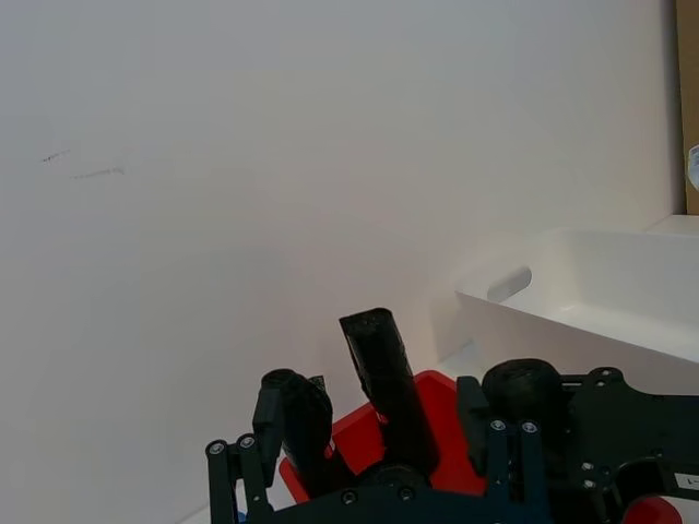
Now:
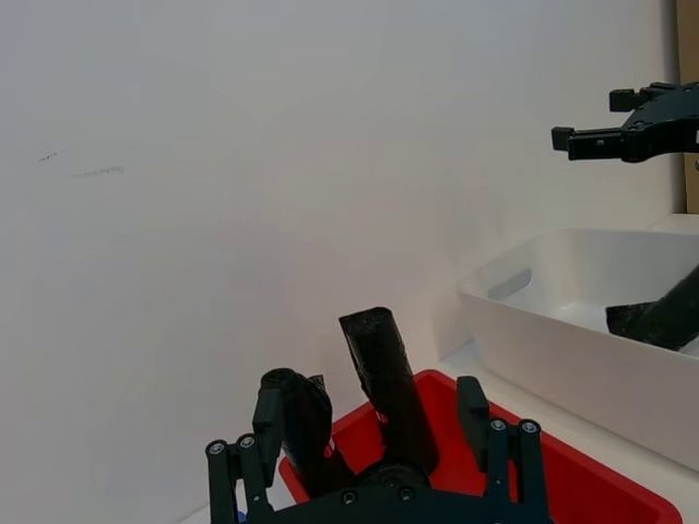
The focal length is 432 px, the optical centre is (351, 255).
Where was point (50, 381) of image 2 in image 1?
[51, 381]
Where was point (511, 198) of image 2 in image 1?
[511, 199]
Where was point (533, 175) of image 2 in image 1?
[532, 176]
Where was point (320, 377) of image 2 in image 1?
[320, 377]
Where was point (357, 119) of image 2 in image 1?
[358, 121]
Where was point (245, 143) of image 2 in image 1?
[246, 144]
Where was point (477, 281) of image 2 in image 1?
[477, 282]
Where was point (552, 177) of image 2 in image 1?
[551, 179]
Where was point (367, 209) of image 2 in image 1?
[367, 210]
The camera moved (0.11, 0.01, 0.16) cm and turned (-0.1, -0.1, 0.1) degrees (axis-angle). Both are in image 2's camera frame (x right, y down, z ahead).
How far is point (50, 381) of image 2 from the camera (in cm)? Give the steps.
Match in image 1: (51, 381)
Lens distortion: small
With the camera's turn undone = (51, 381) rotated by (0.1, 0.1, -0.1) degrees = (52, 381)
Disparity in x = 52 - 50 = 2 px, too small to triangulate
Depth ≈ 37.3 cm
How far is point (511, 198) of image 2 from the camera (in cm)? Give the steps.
Match in image 1: (511, 199)
Lens distortion: small
With the camera's turn undone = (511, 199) rotated by (0.1, 0.1, -0.1) degrees = (512, 198)
Disparity in x = 512 - 511 = 1 px, too small to triangulate
Depth ≈ 59.1 cm
